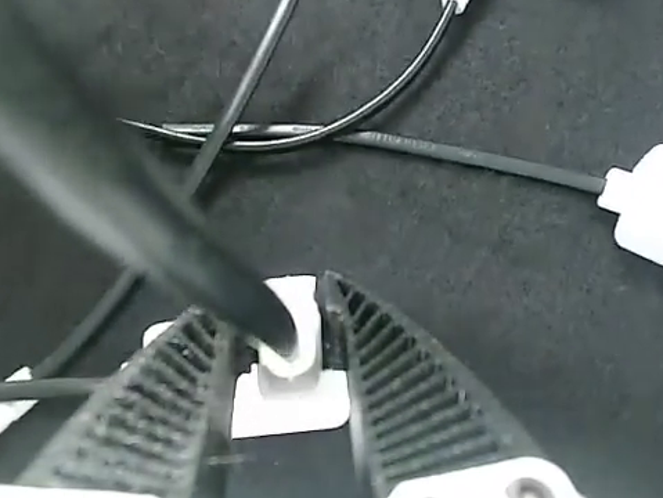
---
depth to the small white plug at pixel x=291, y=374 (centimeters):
12.4
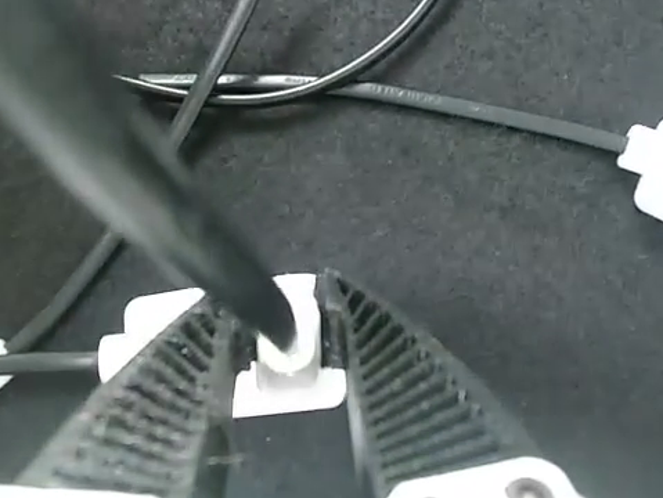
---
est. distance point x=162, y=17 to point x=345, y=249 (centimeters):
8.1
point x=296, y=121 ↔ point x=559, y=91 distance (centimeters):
7.2
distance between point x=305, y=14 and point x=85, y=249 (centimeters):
8.6
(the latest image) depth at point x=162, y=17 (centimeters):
16.9
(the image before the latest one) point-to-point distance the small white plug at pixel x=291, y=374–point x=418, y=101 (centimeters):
10.1
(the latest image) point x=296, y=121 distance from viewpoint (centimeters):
16.7
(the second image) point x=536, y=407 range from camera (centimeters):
15.9
